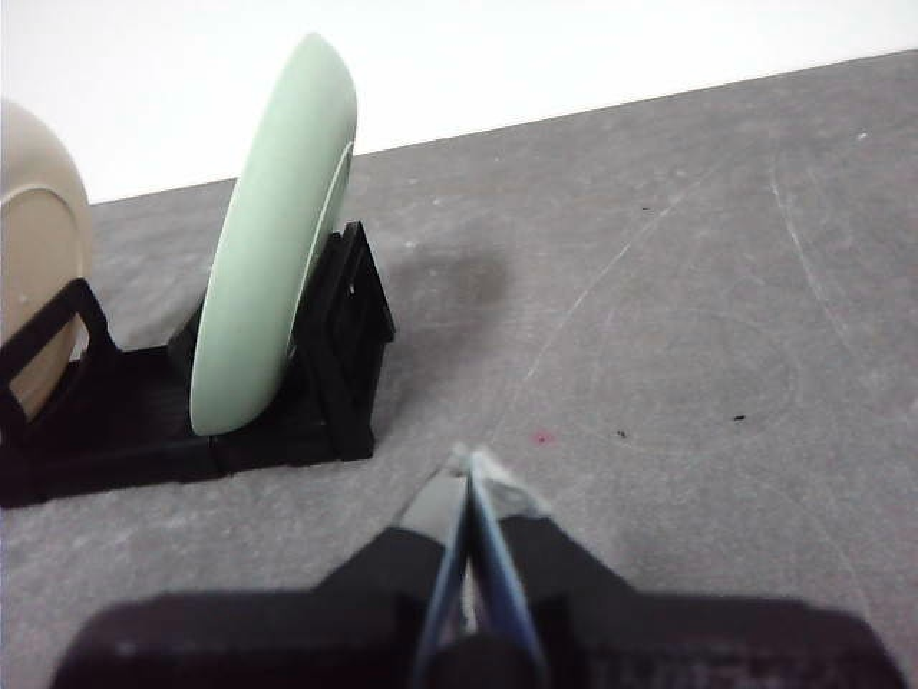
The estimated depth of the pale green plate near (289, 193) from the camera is 0.24 meters.
